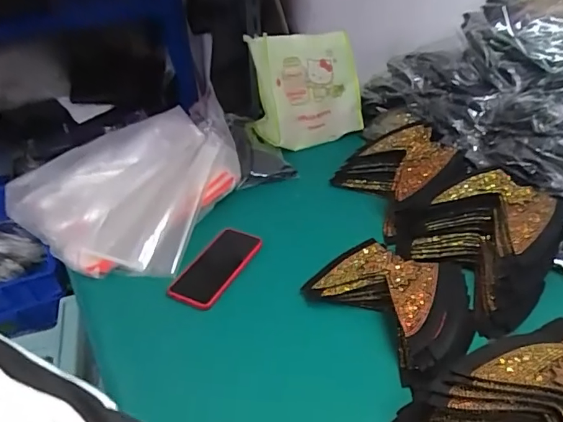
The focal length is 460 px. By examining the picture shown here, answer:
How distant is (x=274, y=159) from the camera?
98.3cm

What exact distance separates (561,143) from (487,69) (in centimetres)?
17.4

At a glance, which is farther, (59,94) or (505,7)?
(59,94)

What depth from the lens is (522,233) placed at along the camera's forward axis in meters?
0.64

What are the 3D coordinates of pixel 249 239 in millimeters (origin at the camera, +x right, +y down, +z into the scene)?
(-53, 50, 817)

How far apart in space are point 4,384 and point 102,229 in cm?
67.4

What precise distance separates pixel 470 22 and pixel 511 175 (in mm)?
270

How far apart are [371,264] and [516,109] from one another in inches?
13.44

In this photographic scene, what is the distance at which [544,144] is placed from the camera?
69.2cm

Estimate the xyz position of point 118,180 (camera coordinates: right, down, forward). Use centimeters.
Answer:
(-30.2, -5.6, 91.6)

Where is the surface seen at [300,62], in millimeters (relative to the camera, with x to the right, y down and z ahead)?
(44, -316, 1004)

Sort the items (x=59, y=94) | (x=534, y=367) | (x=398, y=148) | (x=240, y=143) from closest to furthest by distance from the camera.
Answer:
1. (x=534, y=367)
2. (x=398, y=148)
3. (x=240, y=143)
4. (x=59, y=94)

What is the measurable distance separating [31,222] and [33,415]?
29.11 inches

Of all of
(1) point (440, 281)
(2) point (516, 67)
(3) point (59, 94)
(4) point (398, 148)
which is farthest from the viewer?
(3) point (59, 94)

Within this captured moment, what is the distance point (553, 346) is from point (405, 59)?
62.9cm

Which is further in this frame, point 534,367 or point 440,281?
point 440,281

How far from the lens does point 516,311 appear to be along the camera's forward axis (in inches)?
24.81

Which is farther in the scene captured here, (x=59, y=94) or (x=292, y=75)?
(x=59, y=94)

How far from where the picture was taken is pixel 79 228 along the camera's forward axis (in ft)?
2.80

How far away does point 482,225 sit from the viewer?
716mm

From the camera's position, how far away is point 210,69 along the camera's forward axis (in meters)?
2.16

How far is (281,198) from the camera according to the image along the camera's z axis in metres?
0.94

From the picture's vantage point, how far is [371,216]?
0.87 meters
